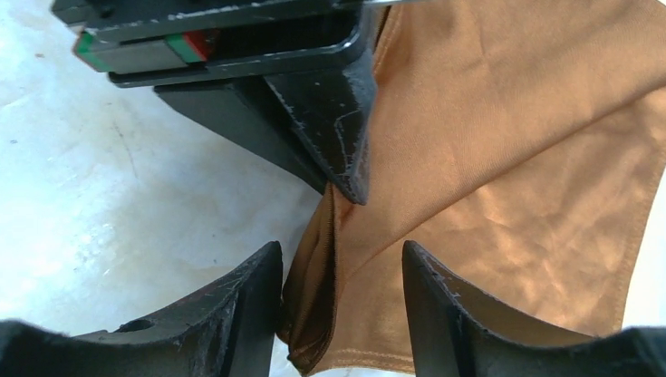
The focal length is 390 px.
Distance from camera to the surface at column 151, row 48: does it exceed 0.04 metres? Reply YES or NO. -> YES
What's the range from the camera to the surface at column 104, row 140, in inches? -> 5.3 inches or so.
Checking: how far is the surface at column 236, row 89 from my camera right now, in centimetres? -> Roughly 8.6 centimetres from the viewpoint.
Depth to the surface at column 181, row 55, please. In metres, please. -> About 0.079 metres.
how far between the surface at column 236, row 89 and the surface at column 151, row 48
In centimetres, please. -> ~1.8 centimetres
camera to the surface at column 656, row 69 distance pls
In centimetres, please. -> It's roughly 21.9 centimetres from the lens.
